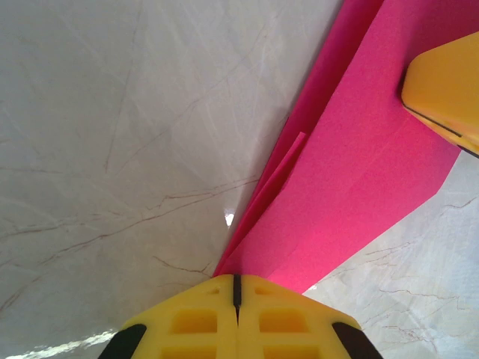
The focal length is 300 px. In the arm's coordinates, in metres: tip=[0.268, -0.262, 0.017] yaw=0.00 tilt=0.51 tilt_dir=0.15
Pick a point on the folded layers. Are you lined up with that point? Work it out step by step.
Folded layers: pixel (352, 172)
Where the gripper would land: (233, 286)
Error right in the picture ~ 0.043 m
Error up in the picture ~ 0.032 m
Picture right, in the arm's axes = (cos(yaw), sin(yaw)) = (cos(0.00), sin(0.00)) = (1.000, 0.000)
Picture up, in the arm's axes = (-sin(yaw), cos(yaw)) = (0.000, 1.000)
Move = error right * picture right + error up * picture up = 0.043 * (1.000, 0.000) + 0.032 * (0.000, 1.000) = (0.043, 0.032) m
New position = tip + move = (0.268, -0.262) + (0.043, 0.032) = (0.311, -0.230) m
Distance to move = sqrt(0.043**2 + 0.032**2) = 0.054 m
Lined up (within 0.02 m)? 0.054 >= 0.02, so no
